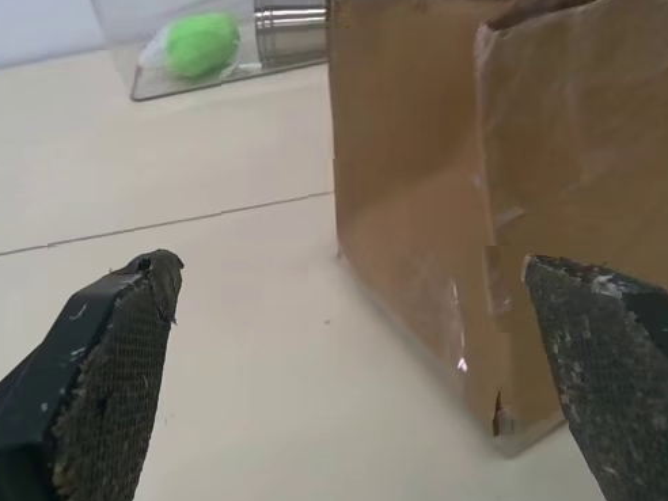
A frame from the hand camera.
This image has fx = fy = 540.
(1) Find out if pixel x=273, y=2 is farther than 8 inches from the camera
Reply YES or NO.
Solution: YES
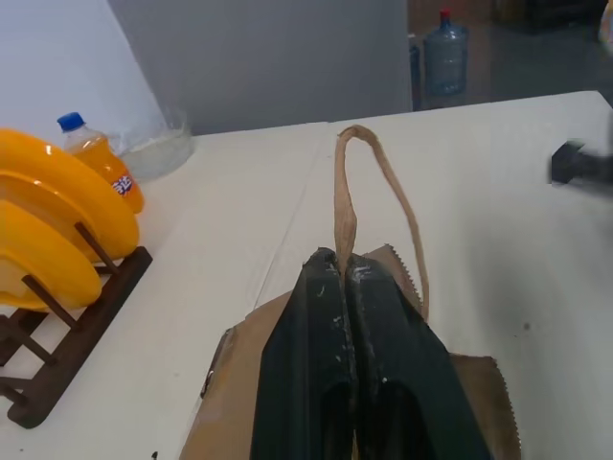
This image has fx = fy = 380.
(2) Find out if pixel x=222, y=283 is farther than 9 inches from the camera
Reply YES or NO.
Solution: YES
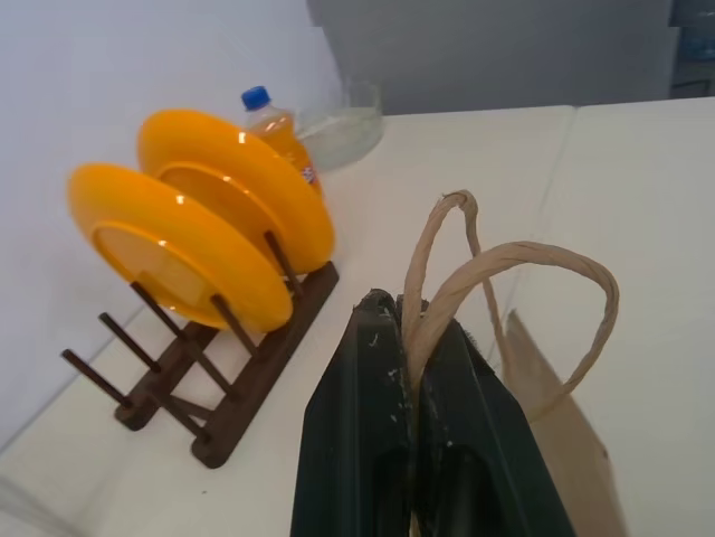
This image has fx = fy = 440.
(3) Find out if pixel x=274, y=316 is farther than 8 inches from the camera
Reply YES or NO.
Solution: YES
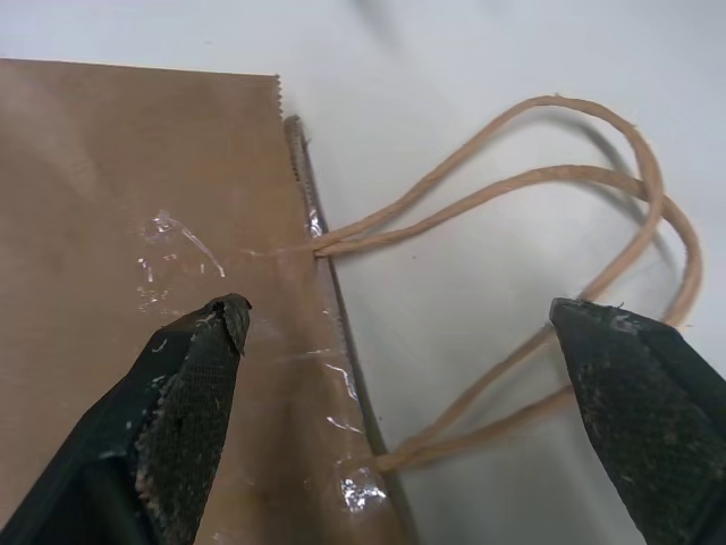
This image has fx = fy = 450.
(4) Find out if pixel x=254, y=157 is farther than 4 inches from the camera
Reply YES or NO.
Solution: YES
